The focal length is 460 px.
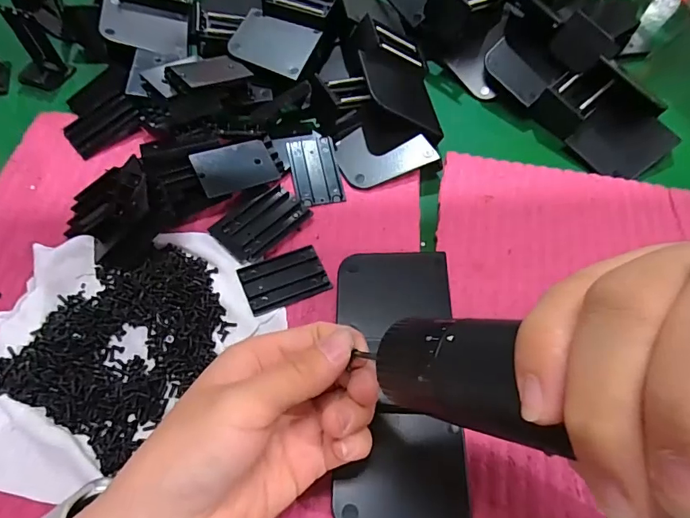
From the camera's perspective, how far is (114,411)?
0.26 meters

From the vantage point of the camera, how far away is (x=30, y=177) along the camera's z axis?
0.34 metres

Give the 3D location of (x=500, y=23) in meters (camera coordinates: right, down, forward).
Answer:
(0.137, -0.207, 0.404)

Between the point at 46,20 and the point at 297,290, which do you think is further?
the point at 46,20

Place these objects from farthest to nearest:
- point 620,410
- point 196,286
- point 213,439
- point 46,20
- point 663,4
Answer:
1. point 663,4
2. point 46,20
3. point 196,286
4. point 213,439
5. point 620,410

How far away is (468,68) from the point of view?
411 mm

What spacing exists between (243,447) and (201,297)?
0.429 ft

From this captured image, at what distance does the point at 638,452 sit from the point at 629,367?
1.5 cm

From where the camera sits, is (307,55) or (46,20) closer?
(307,55)

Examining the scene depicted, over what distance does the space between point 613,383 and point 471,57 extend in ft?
1.27

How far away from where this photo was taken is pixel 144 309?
0.28 meters

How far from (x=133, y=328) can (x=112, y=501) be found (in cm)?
12.4

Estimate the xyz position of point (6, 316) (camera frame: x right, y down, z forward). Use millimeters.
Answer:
(-205, 35, 277)

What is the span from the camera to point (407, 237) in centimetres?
32.6

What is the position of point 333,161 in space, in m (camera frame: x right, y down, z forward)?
(-0.009, -0.074, 0.346)

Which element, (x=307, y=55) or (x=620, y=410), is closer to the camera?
(x=620, y=410)

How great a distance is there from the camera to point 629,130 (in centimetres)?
37.7

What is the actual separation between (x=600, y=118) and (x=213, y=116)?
0.31 m

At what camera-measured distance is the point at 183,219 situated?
1.039 ft

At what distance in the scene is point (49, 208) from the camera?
1.069 ft

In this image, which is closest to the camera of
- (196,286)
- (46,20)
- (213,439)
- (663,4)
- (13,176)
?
(213,439)

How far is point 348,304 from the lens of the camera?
282mm

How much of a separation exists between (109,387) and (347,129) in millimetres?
248
